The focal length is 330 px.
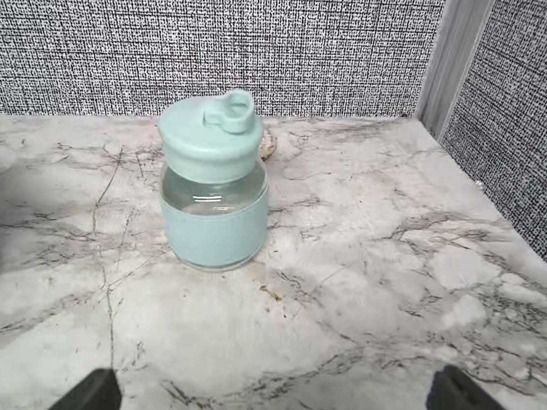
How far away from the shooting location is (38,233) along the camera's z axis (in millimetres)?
269

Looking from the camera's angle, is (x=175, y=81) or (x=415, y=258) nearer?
(x=415, y=258)

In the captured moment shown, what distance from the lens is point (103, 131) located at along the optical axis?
0.419m

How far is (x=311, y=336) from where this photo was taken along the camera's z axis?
21.0 cm

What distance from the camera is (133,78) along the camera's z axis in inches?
16.03

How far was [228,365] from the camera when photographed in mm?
196

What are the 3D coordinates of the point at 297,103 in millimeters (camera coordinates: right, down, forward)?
(32, -124, 431)

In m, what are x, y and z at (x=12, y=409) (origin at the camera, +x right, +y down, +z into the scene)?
(-0.137, 0.100, 0.174)

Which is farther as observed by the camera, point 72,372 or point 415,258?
point 415,258

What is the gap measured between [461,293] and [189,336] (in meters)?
0.194

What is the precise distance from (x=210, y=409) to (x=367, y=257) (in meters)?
0.151

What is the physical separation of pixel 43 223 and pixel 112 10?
9.37 inches

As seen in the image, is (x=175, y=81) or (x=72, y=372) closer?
(x=72, y=372)

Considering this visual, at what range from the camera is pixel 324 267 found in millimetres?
250

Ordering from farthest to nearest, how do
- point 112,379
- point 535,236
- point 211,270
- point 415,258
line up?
point 535,236, point 415,258, point 211,270, point 112,379

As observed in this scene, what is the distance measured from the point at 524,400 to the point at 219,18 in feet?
1.363

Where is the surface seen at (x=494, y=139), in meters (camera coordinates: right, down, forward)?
(0.277, -0.077, 0.410)

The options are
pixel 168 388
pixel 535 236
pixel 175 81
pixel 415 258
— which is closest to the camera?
pixel 168 388

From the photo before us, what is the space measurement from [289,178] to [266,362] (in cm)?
19.3

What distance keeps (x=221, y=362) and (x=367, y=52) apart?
0.366 m

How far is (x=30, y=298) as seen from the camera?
0.223 m

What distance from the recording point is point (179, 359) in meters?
0.198

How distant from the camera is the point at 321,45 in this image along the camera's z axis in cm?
40.0
